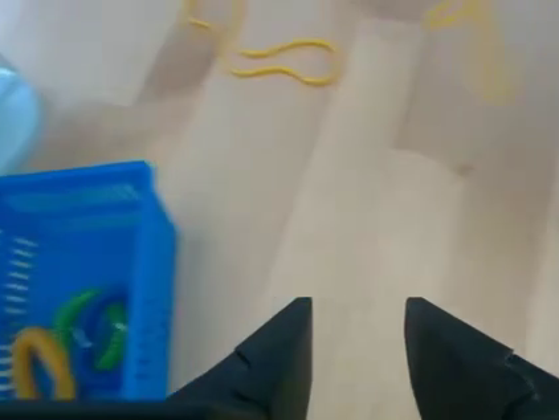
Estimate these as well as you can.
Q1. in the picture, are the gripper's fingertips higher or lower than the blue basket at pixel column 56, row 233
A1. lower

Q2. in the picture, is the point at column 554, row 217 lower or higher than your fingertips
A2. higher

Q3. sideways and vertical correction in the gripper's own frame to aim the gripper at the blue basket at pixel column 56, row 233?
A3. 17.5 cm left and 3.1 cm down

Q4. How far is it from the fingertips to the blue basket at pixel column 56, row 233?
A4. ~23.6 cm

